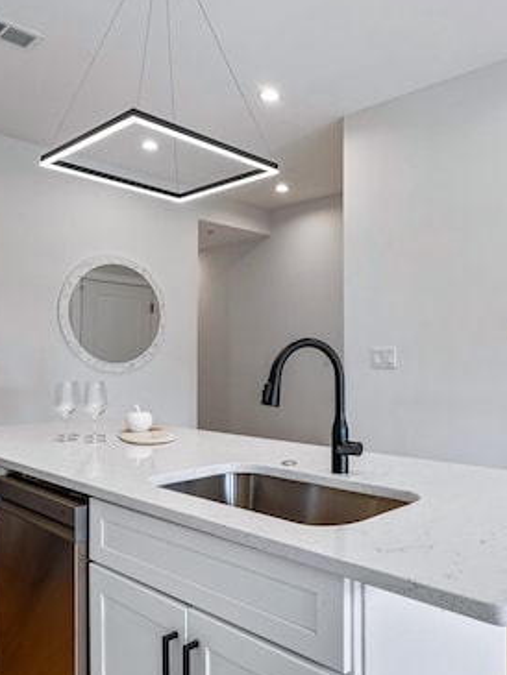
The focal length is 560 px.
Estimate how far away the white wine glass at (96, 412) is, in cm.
231.4
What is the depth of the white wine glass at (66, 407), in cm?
229.6
